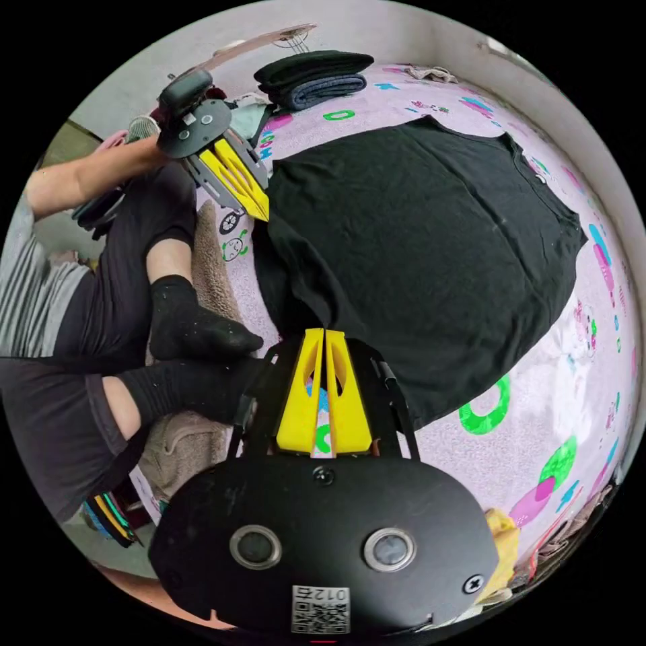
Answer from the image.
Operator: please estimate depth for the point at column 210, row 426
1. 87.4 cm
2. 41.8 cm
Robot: 2
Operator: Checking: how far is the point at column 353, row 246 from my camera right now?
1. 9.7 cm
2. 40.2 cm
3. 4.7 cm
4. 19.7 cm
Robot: 2
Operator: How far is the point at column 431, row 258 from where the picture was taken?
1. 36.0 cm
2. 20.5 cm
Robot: 1
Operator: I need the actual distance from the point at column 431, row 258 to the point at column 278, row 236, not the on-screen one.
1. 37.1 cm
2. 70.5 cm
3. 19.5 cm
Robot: 1
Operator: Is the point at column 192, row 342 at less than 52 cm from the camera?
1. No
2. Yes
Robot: 2
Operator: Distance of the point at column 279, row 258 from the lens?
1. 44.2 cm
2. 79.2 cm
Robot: 1
